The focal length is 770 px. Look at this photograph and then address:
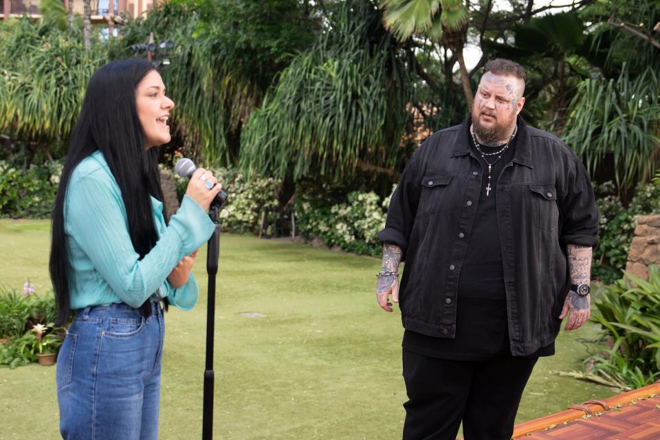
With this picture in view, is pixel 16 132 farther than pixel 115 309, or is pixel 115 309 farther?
pixel 16 132

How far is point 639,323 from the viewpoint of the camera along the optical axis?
5250 mm

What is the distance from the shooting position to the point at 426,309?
2842 millimetres

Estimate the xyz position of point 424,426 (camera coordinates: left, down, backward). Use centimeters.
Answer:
(-36, 79, -294)

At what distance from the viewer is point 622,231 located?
9.84m

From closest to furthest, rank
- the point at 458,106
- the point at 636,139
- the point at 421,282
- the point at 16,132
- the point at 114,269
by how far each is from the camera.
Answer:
the point at 114,269
the point at 421,282
the point at 636,139
the point at 458,106
the point at 16,132

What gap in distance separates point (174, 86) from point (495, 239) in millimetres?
14432

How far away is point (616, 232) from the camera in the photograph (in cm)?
987

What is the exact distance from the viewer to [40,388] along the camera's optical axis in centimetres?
503

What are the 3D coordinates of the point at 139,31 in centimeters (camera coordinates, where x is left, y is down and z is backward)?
(475, -470, -1917)

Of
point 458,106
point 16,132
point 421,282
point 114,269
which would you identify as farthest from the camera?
point 16,132

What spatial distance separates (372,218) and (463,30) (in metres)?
3.32

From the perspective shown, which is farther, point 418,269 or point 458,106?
point 458,106

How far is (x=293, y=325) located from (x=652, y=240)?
3264 mm

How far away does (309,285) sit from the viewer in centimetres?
952

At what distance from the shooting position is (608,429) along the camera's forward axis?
12.8 ft

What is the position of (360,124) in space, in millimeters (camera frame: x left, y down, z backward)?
(-467, -1453, -11703)

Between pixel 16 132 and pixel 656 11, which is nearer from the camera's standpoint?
pixel 656 11

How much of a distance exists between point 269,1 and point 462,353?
11.7 metres

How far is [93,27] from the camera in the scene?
949 inches

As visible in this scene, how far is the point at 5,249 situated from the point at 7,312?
6.80 meters

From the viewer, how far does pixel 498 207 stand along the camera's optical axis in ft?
9.27

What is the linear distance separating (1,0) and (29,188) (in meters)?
32.0
